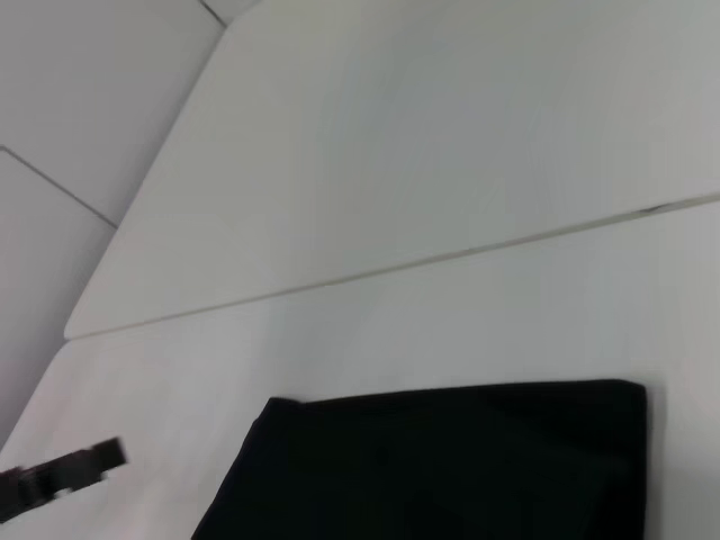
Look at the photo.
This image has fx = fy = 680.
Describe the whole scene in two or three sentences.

A pale, plain surface crossed by a thin seam fills most of the view, with light panels divided by dark lines at the upper left. A black item that looks like cloth lies at the bottom, running out of the frame. A small dark part, likely the gripper's, pokes in from the left edge.

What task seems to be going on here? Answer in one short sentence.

The gripper seems to be approaching a piece of dark fabric, perhaps to handle or fold it.

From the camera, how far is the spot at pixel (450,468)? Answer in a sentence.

In this image, the depth of the spot at pixel (450,468) is roughly 34.4 centimeters.

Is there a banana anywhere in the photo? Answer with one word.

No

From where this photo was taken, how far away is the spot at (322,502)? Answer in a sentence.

The spot at (322,502) appears at a camera distance of 38.7 centimeters.

